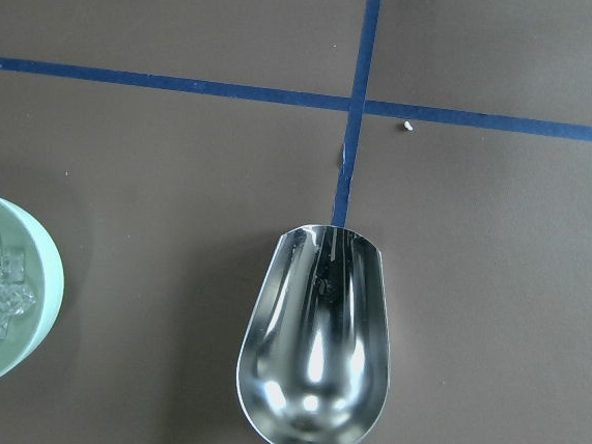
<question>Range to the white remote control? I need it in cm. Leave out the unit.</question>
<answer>not in the image</answer>
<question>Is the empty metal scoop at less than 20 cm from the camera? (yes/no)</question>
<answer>no</answer>
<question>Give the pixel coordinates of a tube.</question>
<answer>no tube visible</answer>
